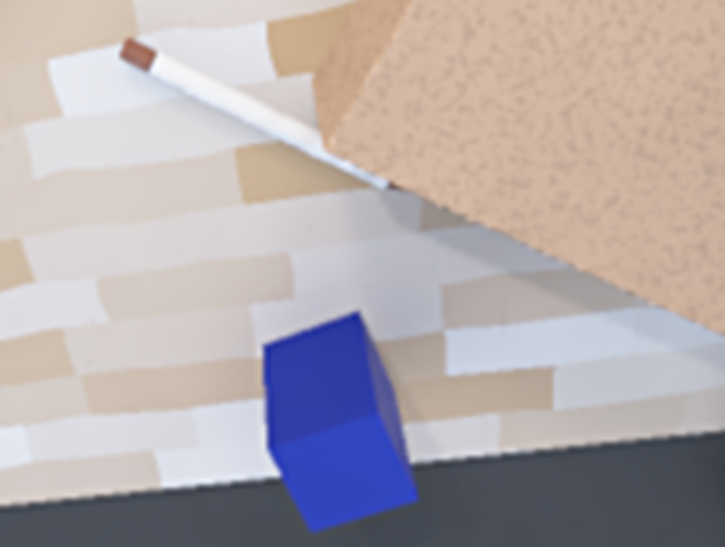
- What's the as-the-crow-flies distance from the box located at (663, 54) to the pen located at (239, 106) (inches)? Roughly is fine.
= 5
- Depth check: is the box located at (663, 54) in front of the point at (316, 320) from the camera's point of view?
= yes
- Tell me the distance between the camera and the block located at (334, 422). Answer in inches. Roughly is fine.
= 14
